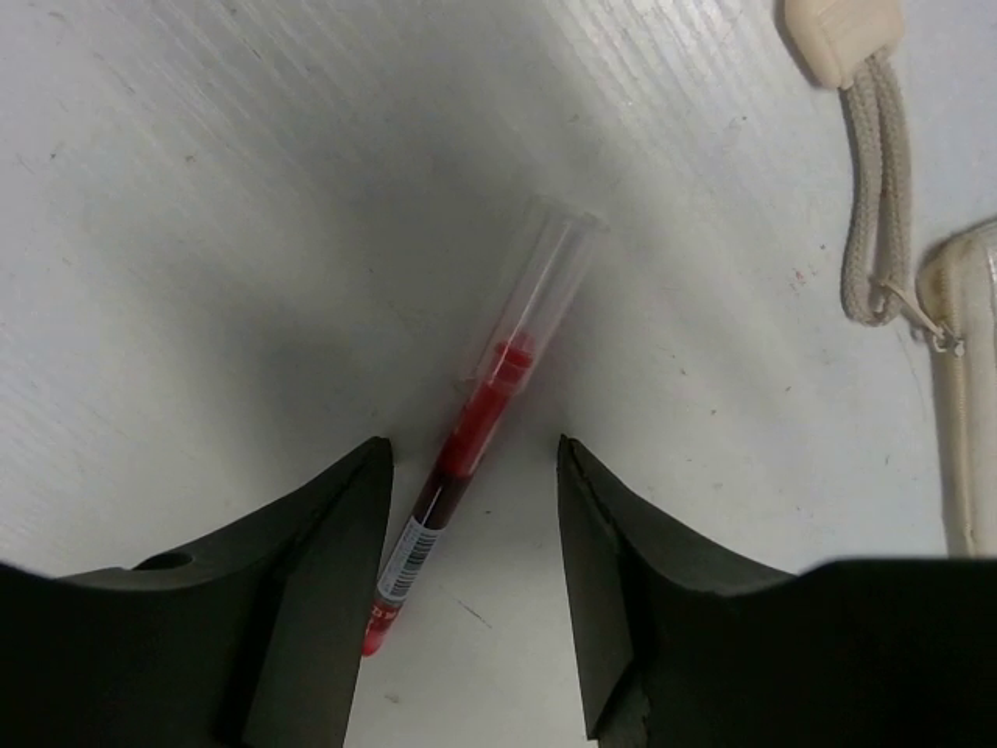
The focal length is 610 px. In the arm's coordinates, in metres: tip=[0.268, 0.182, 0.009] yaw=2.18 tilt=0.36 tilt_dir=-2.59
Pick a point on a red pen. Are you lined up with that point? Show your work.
Red pen: pixel (480, 418)
Spot straight below the gripper: (473, 450)
Gap right in the picture ≈ 0.003 m
Gap up in the picture ≈ 0.014 m
Picture right, in the arm's axes = (cos(yaw), sin(yaw)) = (cos(2.18), sin(2.18)) = (-0.572, 0.820)
Picture up, in the arm's axes = (-sin(yaw), cos(yaw)) = (-0.820, -0.572)
Move = gap right × picture right + gap up × picture up = 0.003 × (-0.572, 0.820) + 0.014 × (-0.820, -0.572) = (-0.013, -0.006) m
Goal = tip + move = (0.268, 0.182) + (-0.013, -0.006) = (0.255, 0.176) m
Distance to move = √((-0.013)² + (-0.006)²) = 0.014 m
Lined up (within 0.02 m)? 0.014 < 0.02, so yes
